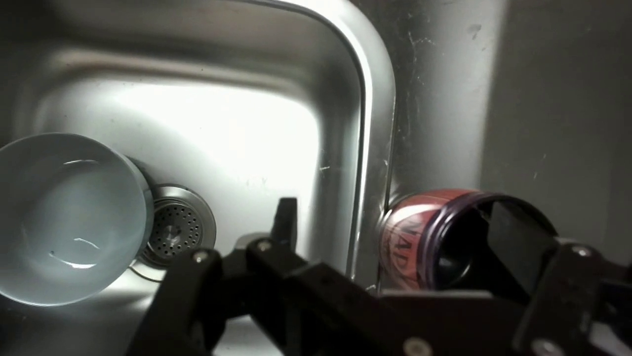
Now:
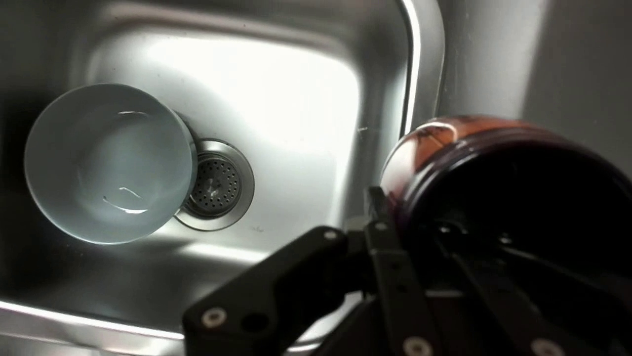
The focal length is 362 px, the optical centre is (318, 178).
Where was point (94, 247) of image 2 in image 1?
[39, 310]
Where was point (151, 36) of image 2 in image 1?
[105, 82]
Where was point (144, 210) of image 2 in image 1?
[96, 264]
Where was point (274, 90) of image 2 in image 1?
[234, 133]
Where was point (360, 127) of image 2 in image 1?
[322, 166]
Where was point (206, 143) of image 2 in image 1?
[164, 189]
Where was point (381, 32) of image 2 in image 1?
[336, 75]
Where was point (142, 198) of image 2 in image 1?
[99, 249]
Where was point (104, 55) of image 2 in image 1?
[55, 102]
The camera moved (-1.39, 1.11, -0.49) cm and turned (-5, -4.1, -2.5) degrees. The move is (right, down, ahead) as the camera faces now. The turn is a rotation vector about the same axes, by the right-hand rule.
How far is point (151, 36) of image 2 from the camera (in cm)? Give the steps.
Match in image 1: (105, 82)
Lens distortion: small
Corrected for the turn = (105, 82) rotated by (5, 4.1, 2.5) degrees = (138, 43)
Disparity in x = 138 - 151 = -13 px
Pixels from centre = 138 - 318 = -180 px
Depth = (focal length · move right - pixels from centre · move ahead) / disparity = (362 · (-1.39) - (-180) · (-0.49)) / (-13) = (-503.18 - 88.2) / (-13) = -591.38 / (-13) = 45.5 cm
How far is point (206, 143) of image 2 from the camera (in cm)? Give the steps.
Match in image 1: (164, 189)
Lens distortion: small
Corrected for the turn = (164, 189) rotated by (5, 4.1, 2.5) degrees = (194, 152)
Disparity in x = 194 - 206 = -12 px
Pixels from centre = 194 - 318 = -124 px
Depth = (focal length · move right - pixels from centre · move ahead) / disparity = (362 · (-1.39) - (-124) · (-0.49)) / (-12) = (-503.18 - 60.76) / (-12) = -563.94 / (-12) = 47.0 cm
